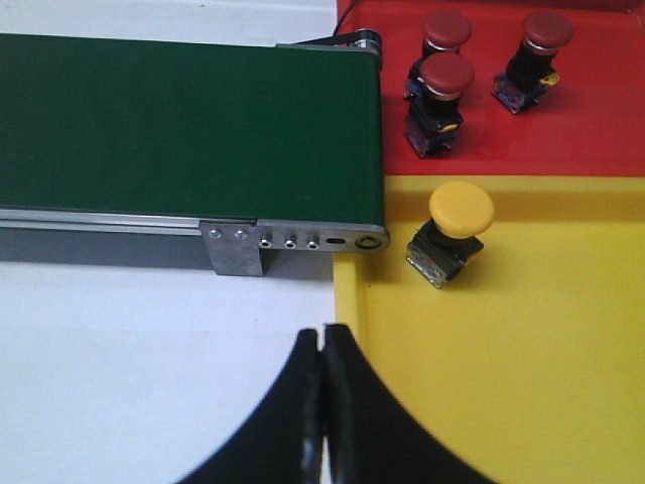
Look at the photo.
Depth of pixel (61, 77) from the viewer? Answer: About 34.0 centimeters.
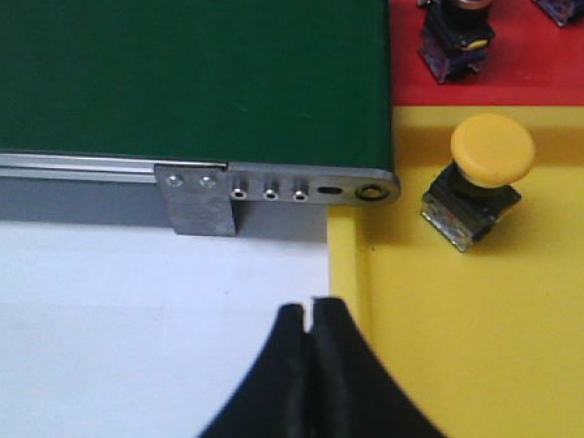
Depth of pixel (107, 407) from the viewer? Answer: About 31.3 centimeters.
